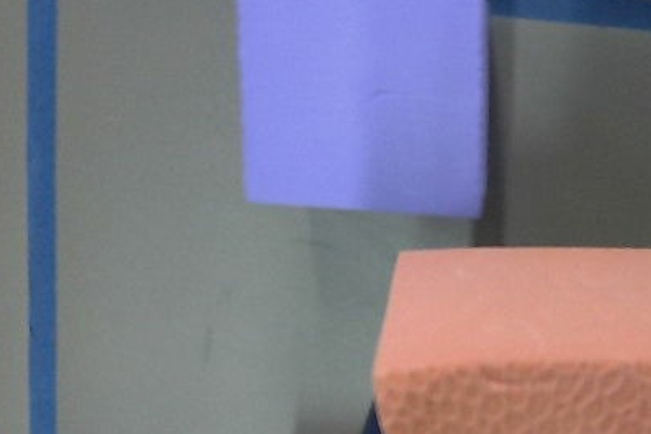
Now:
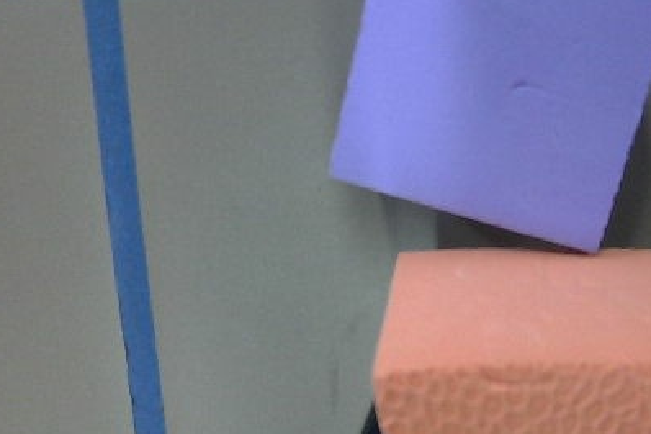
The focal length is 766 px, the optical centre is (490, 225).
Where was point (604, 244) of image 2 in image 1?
hidden
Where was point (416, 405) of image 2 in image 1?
moved
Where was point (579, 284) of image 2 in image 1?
moved
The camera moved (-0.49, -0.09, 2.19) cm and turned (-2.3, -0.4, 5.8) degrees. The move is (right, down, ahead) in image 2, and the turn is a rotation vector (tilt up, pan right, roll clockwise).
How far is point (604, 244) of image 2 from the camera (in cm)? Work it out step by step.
Same point in image 1: hidden, so can't triangulate
Depth ≈ 22.6 cm
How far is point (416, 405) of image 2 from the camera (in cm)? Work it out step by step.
Same point in image 1: it moved, so can't triangulate
Depth ≈ 12.0 cm
